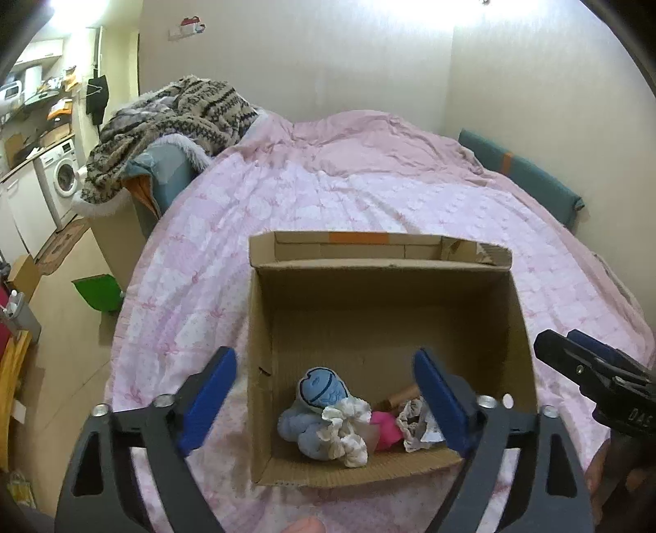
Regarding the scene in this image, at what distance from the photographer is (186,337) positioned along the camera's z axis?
0.973ft

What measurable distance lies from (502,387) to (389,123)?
4.764ft

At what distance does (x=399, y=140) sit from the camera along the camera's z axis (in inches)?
44.95

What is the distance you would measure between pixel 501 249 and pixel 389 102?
158.4cm

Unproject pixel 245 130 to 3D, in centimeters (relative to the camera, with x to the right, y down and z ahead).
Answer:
(-30.1, -55.9, 80.1)

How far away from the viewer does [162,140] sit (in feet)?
1.386

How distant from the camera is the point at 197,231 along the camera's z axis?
1.324 ft

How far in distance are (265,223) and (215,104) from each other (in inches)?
21.09

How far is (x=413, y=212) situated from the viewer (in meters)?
0.618

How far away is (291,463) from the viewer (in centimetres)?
19.3

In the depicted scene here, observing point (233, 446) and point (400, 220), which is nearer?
point (233, 446)

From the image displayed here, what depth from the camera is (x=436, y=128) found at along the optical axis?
1498 mm

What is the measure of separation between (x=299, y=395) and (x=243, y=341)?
12.6 centimetres

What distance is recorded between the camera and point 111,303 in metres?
0.794

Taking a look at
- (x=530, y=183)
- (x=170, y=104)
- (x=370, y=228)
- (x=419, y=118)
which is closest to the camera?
(x=370, y=228)

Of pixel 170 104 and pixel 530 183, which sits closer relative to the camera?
pixel 170 104

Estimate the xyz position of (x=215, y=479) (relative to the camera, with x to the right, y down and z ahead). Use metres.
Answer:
(-0.114, 0.209, 0.182)

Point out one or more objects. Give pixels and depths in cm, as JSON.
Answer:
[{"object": "soft toys", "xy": [328, 418], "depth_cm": 18.3}, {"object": "cardboard box", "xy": [381, 295], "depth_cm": 27.4}, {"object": "pink bedspread", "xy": [369, 188], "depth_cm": 73.5}]
